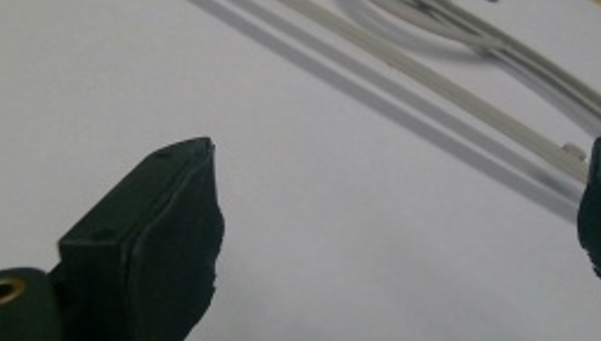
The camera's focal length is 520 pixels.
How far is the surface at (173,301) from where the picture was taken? Roughly 7.8 centimetres.
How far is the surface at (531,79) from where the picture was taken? Roughly 27.4 centimetres.
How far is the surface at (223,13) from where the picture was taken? Roughly 26.2 centimetres.
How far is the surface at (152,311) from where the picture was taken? Roughly 7.2 centimetres.
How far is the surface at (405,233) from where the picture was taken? Roughly 18.7 centimetres.
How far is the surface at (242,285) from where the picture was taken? Roughly 16.3 centimetres.
